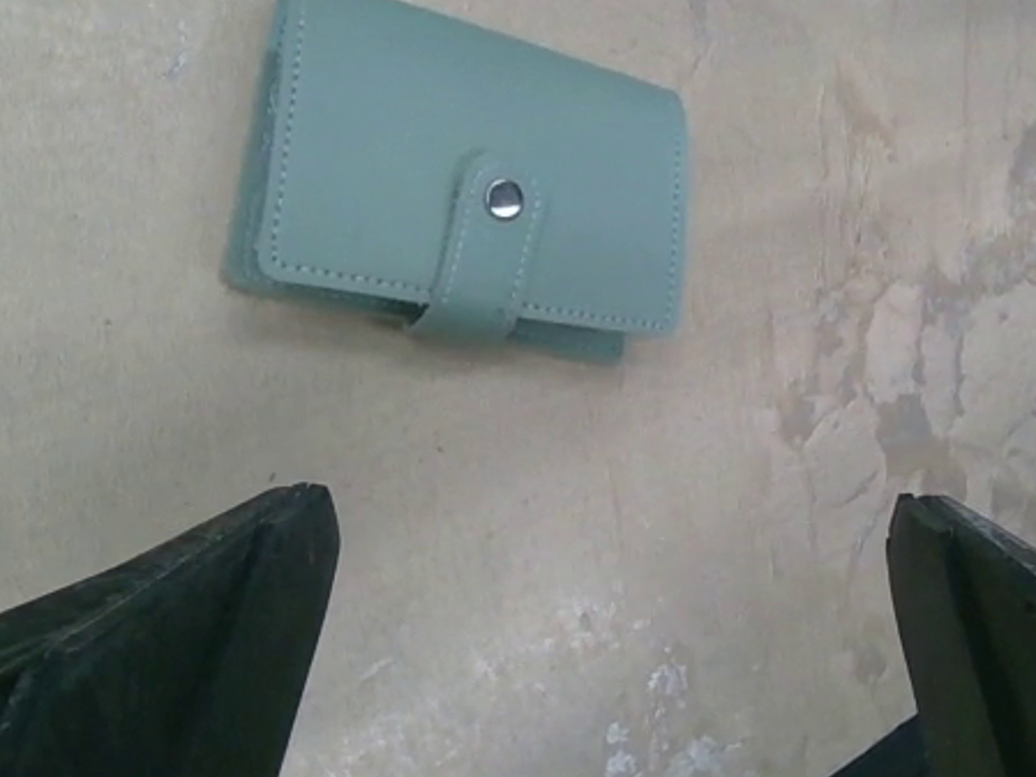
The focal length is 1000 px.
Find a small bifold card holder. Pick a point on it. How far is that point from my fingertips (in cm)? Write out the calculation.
Where the fingertips would meet: pixel (609, 513), depth ≈ 14.8 cm
Small bifold card holder: pixel (464, 164), depth ≈ 23.3 cm
Ahead = object depth - fingertip depth = 23.3 - 14.8 = 8.5 cm
Right of the fingertips ≈ -3.8 cm
Down from the fingertips ≈ -6.7 cm
Straight-line distance = √(ahead² + right² + down²) = √(8.5² + (-3.8)² + (-6.7)²) = 11.5 cm
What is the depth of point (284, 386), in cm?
23.1
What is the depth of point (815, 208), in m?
0.323
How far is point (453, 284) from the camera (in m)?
0.228
